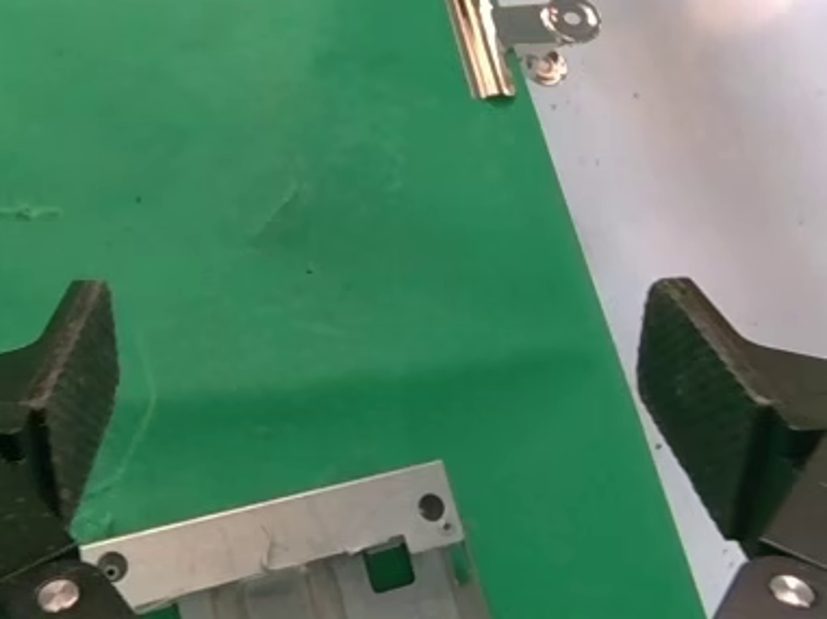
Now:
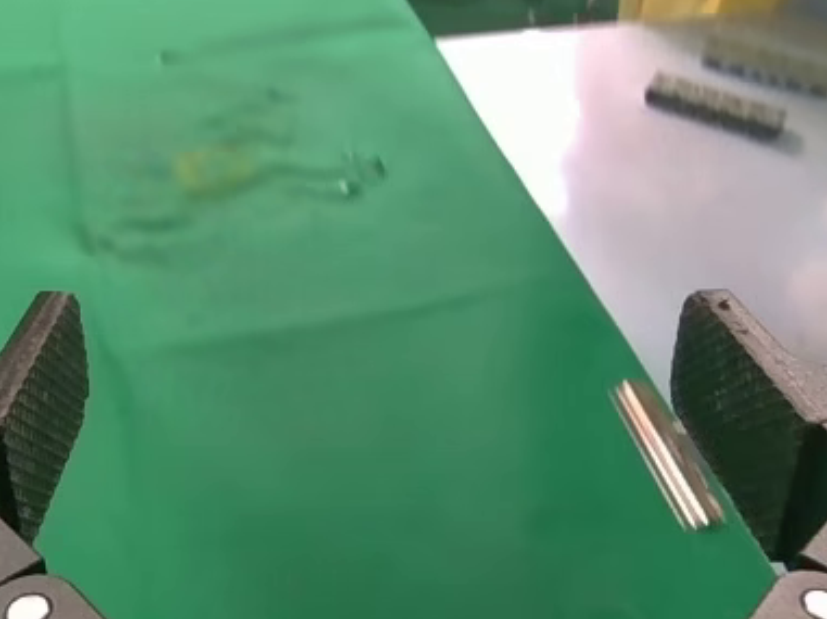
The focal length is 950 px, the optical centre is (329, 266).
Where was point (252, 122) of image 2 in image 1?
out of view
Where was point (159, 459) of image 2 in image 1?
out of view
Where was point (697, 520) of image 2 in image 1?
[486, 89]
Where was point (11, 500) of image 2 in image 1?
on the gripper
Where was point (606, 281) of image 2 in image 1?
out of view
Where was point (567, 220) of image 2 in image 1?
out of view
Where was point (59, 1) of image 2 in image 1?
out of view
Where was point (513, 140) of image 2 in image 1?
out of view
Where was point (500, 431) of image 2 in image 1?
out of view
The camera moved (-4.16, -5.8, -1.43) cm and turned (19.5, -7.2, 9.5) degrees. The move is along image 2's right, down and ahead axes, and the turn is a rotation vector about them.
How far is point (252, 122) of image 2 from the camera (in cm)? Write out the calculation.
Same point in image 1: out of view, so can't triangulate
Depth ≈ 59.3 cm
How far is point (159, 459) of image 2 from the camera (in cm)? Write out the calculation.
Same point in image 1: out of view, so can't triangulate
Depth ≈ 41.2 cm
